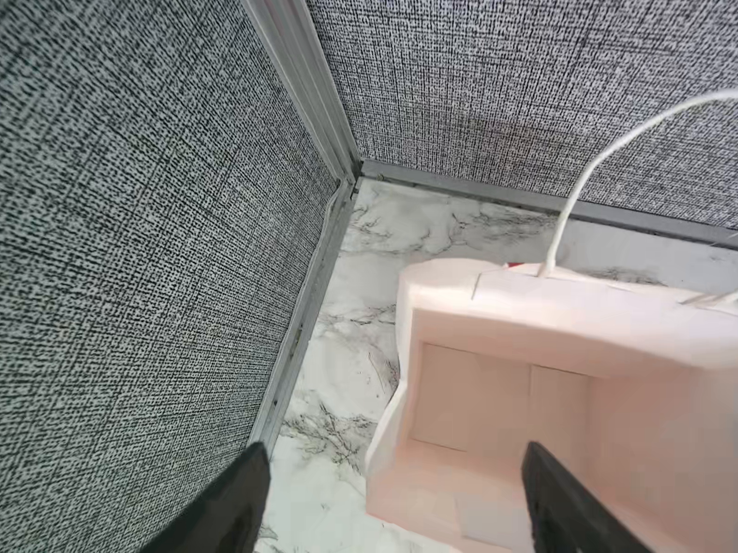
I want to know how far the surface at <403, 192> is from the surface at <234, 245>.
=> 239 mm
How far off is the surface at <155, 526> from whoever took this picture?
=> 346 mm
Would you say the surface at <403, 192> sits under 700 mm away from the camera? Reply YES or NO.
=> YES
How distant is the surface at <135, 98> from the surface at <300, 258>?
=> 283 mm
farther from camera: the surface at <541, 199> or the surface at <588, 522>?
=> the surface at <541, 199>
The surface at <300, 258> and the surface at <135, 98>: which one is nearer to the camera?
=> the surface at <135, 98>
